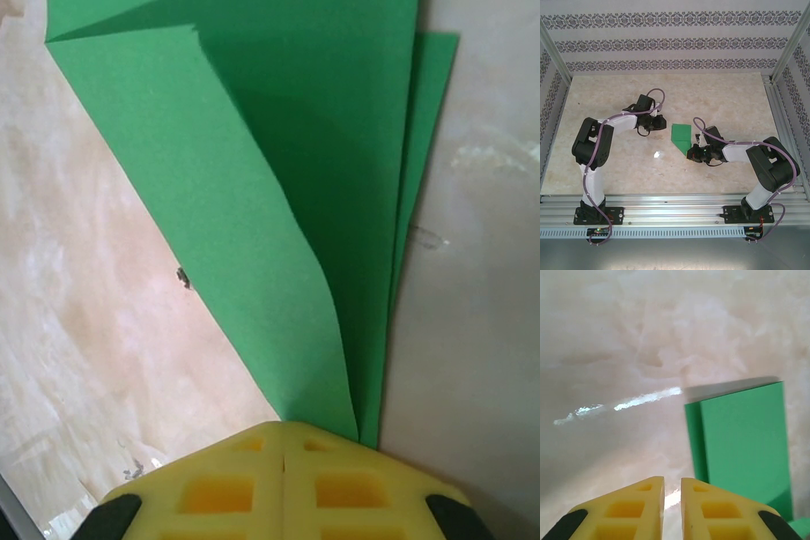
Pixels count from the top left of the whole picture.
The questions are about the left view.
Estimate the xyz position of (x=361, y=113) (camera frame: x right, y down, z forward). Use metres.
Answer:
(0.013, -0.022, 0.063)

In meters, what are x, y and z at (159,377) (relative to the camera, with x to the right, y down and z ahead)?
(-0.030, 0.030, 0.127)

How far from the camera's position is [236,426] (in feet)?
0.35

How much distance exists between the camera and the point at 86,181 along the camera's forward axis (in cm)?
13.4

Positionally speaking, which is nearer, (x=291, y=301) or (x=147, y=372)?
(x=291, y=301)

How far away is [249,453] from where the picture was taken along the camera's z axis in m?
0.08

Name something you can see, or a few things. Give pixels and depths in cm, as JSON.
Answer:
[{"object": "paper", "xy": [307, 130], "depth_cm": 7.0}]

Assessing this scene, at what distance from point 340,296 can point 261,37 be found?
43 mm

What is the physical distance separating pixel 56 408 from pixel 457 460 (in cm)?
18.6

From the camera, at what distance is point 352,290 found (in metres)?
0.07

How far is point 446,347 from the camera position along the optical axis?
6.4 cm

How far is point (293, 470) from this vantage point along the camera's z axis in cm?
7.0

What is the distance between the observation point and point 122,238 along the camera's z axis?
0.411ft

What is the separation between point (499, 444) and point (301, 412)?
3.7 centimetres

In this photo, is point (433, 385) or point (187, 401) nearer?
point (433, 385)

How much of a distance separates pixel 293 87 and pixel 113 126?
0.191 ft

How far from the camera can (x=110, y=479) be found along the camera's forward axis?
17.3 cm
